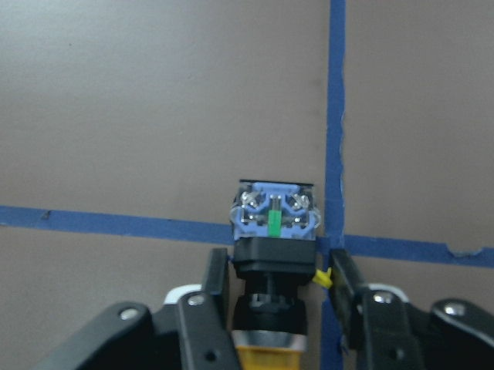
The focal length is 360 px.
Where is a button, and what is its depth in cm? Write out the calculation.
Position in the image: (273, 231)
Edges: (274, 196), (274, 237)
Size in pixels = 237 − 196 = 41 px
Physical size ≈ 1.8 cm
Depth = focal length × physical size / size in pixels = 360 × 1.8 / 41 = 15.8 cm
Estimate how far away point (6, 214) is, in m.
0.176
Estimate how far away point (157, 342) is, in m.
0.102
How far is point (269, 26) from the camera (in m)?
0.221
